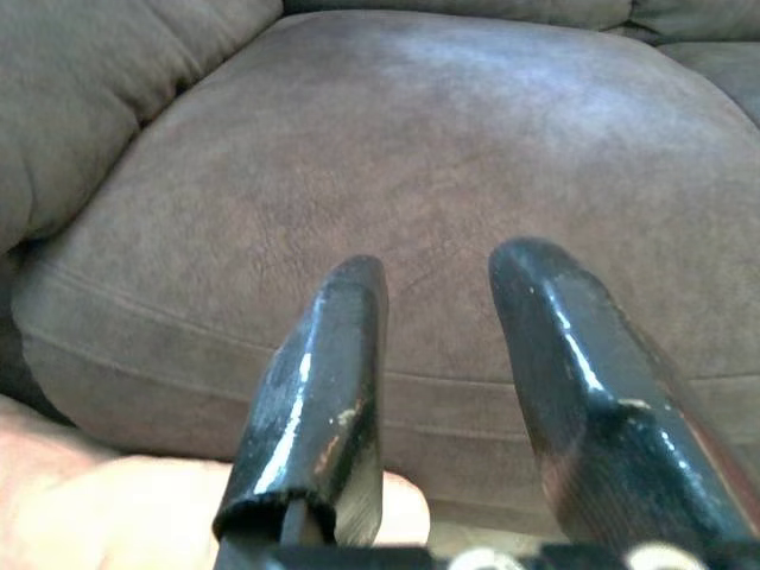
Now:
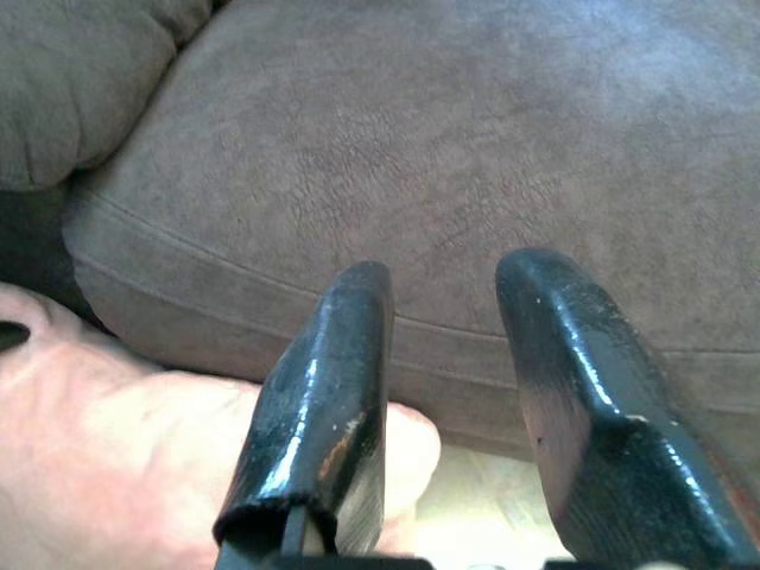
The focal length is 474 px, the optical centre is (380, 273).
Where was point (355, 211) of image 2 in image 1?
[318, 262]
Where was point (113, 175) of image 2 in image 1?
[68, 242]
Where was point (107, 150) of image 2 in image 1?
[62, 217]
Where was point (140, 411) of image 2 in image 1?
[92, 503]
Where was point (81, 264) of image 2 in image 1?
[30, 338]
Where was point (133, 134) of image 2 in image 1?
[90, 203]
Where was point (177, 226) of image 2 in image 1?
[134, 289]
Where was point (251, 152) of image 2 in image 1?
[210, 212]
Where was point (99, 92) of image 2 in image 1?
[54, 159]
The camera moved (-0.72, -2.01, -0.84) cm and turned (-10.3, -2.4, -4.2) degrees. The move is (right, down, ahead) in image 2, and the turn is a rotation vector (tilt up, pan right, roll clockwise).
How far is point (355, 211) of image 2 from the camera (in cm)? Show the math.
Same point in image 1: (318, 262)
Lens distortion: small
With the camera's turn undone = (318, 262) rotated by (10.3, 2.4, 4.2) degrees = (341, 172)
Parallax in y = 172 - 211 = -39 px
Pixels from centre = 172 - 273 = -101 px
Depth = (focal length · move down - pixels from centre · move ahead) / parallax = (474 · (-2.01) - (-101) · (-0.84)) / (-39) = (-952.74 - 84.84) / (-39) = -1037.58 / (-39) = 26.6 cm
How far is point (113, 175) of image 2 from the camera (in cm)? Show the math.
Same point in image 1: (68, 242)
Lens distortion: small
With the camera's turn undone = (68, 242) rotated by (10.3, 2.4, 4.2) degrees = (92, 134)
Parallax in y = 134 - 175 = -41 px
Pixels from centre = 134 - 273 = -139 px
Depth = (focal length · move down - pixels from centre · move ahead) / parallax = (474 · (-2.01) - (-139) · (-0.84)) / (-41) = (-952.74 - 116.76) / (-41) = -1069.5 / (-41) = 26.1 cm
